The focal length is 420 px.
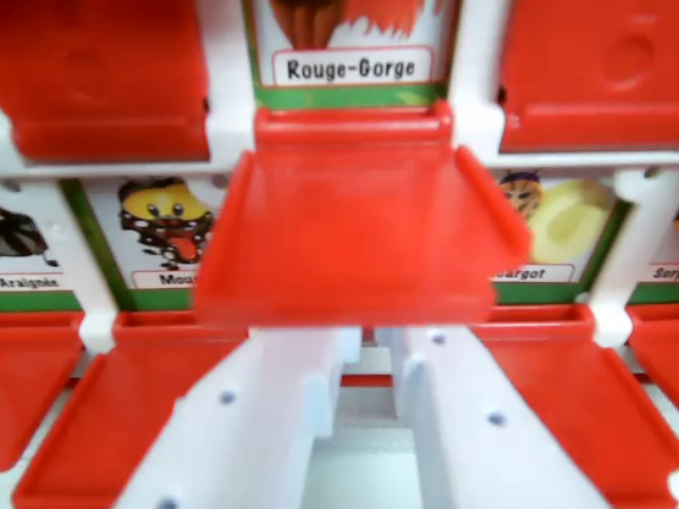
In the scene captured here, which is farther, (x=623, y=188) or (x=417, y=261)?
(x=623, y=188)

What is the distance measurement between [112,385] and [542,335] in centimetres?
7.7

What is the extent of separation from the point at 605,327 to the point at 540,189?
0.098 feet

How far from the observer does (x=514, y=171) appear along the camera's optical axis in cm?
6.9

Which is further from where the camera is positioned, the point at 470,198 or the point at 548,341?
the point at 548,341

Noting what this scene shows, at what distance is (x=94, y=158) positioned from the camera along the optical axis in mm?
56

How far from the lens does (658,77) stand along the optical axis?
5.1 centimetres

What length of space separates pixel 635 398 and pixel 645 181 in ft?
0.11

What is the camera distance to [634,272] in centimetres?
7.6

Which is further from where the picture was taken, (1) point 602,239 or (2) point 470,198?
(1) point 602,239

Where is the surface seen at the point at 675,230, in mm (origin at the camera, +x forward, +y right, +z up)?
(76, 59, 4)

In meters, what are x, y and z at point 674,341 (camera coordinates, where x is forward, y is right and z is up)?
(0.079, 0.060, -0.015)

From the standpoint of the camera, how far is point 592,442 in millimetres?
65

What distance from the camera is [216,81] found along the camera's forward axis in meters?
0.05

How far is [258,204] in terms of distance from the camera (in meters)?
0.04

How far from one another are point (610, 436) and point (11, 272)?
10.7cm

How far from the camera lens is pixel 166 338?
0.08 meters

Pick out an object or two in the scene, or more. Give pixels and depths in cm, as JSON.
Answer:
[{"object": "white game board", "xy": [231, 116], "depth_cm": 5.5}, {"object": "thin red strip", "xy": [365, 382], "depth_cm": 9.2}, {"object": "snail card", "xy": [563, 228], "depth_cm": 7.5}]
